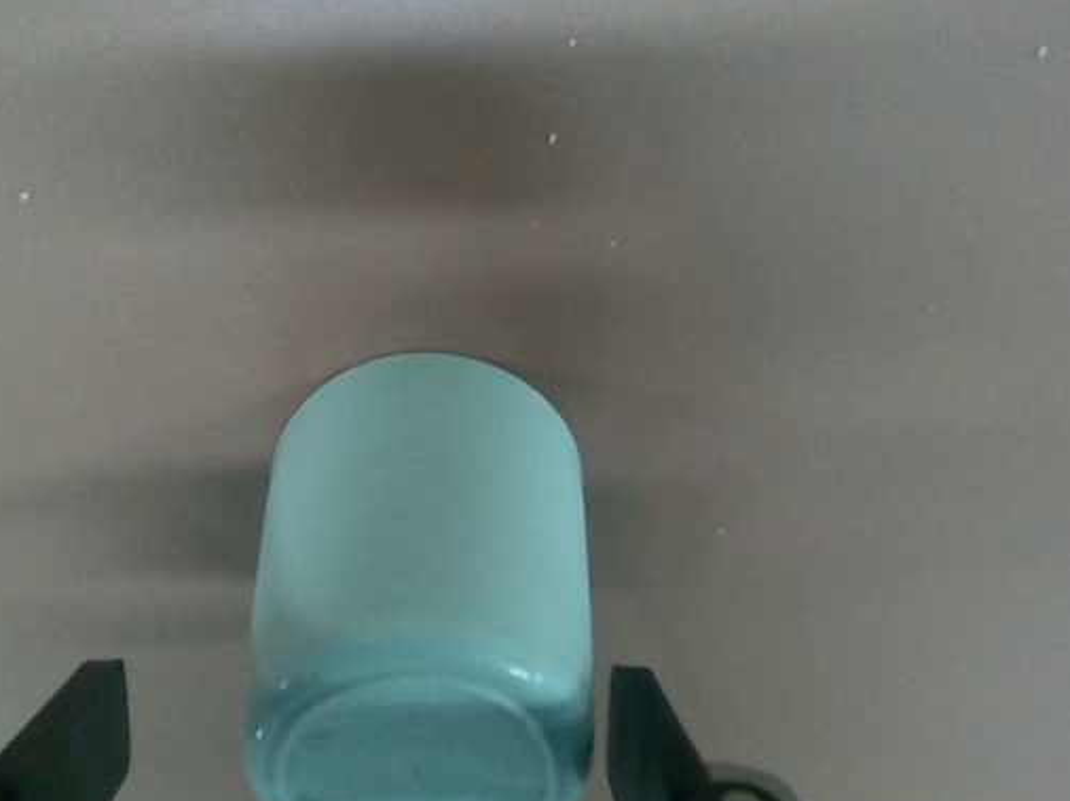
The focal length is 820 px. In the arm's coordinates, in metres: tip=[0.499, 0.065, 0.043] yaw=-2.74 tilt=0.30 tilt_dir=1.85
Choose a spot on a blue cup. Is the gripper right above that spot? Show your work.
Blue cup: pixel (421, 706)
Where the gripper would land: (376, 685)
Gap right in the image ≈ 0.010 m
Gap up in the image ≈ 0.029 m (measured parallel to the ground, though from here the point appears below the landing spot)
Image right, in the arm's axes = (cos(yaw), sin(yaw)) = (cos(-2.74), sin(-2.74)) = (-0.920, -0.391)
Image up, in the arm's axes = (-sin(yaw), cos(yaw)) = (0.391, -0.920)
Move = gap right × image right + gap up × image up = 0.010 × (-0.920, -0.391) + 0.029 × (0.391, -0.920) = (0.002, -0.031) m
New position = tip + move = (0.499, 0.065) + (0.002, -0.031) = (0.501, 0.034) m
Distance to move = √(0.002² + (-0.031)²) = 0.031 m
Lined up (within 0.02 m)? 0.031 ≥ 0.02, so no
